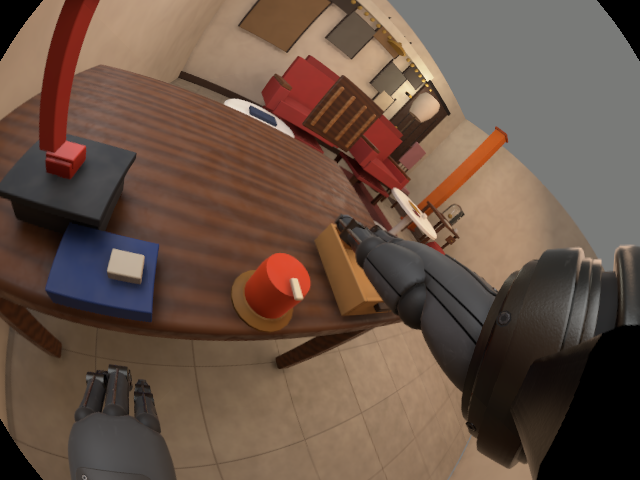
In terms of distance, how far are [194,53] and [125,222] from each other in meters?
4.146

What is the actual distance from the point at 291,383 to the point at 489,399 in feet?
3.891

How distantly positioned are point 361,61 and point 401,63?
0.959 meters

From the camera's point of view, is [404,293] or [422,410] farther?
[422,410]

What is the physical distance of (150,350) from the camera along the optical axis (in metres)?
0.642

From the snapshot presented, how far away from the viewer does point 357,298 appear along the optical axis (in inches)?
14.42

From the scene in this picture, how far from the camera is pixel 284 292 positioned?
244 mm

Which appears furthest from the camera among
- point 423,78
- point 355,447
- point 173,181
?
point 423,78

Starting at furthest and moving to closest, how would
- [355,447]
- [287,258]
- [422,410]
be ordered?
[422,410]
[355,447]
[287,258]

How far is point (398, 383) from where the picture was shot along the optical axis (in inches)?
55.47

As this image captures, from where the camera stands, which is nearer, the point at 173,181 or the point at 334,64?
the point at 173,181

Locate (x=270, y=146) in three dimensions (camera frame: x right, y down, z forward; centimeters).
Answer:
(-17.0, -32.0, 69.7)

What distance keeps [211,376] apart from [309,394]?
52.4cm

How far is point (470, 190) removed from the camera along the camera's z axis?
15.339 ft

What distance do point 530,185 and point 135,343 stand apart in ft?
21.681

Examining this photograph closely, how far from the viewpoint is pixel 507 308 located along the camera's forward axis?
3.6 cm

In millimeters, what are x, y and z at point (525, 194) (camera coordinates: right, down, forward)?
(4829, -1069, 3513)

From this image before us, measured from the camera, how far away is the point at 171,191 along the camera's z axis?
12.25 inches

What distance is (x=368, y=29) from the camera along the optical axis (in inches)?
104.09

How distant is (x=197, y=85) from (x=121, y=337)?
392.3 centimetres

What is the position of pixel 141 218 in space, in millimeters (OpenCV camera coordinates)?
(-257, -31, 244)

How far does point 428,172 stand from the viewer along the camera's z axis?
5.709 m

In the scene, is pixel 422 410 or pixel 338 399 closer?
pixel 338 399
